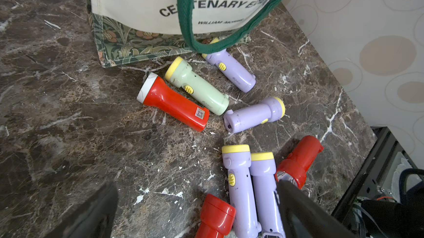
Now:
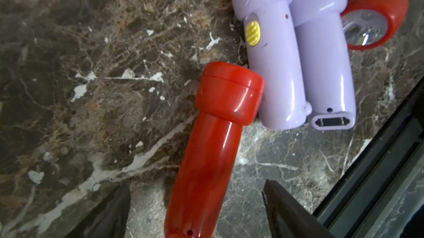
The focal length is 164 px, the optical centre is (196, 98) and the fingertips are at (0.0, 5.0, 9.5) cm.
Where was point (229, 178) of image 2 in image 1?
out of view
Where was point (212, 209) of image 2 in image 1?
out of view
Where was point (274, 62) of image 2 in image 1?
[241, 199]
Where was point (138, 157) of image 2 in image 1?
out of view
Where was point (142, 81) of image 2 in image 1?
[172, 196]
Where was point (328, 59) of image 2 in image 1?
[268, 199]
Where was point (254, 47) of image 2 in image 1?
[232, 187]
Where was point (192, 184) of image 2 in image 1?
out of view
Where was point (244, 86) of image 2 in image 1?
[225, 213]
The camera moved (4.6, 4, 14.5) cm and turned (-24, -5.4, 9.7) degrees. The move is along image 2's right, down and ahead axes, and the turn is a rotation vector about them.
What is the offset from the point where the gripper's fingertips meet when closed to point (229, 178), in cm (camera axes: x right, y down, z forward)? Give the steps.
In image 1: out of view, so can't triangulate
Estimated depth ≈ 11.0 cm
Right of the camera ≈ 2.2 cm
Down from the camera ≈ 5.0 cm
From the fingertips = (right, down, depth) − fingertips = (2.2, 5.0, 11.0) − (0.0, 5.0, 9.5) = (2.2, 0.0, 1.5) cm
Is that point where the fingertips would close? maybe
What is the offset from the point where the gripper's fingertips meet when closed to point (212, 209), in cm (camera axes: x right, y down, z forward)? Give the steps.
In image 1: out of view, so can't triangulate
Estimated depth ≈ 10.3 cm
Right of the camera ≈ 1.0 cm
Down from the camera ≈ 6.6 cm
From the fingertips = (right, down, depth) − fingertips = (1.0, 6.6, 10.3) − (0.0, 5.0, 9.5) = (1.0, 1.6, 0.8) cm
Is that point where the fingertips would close? maybe
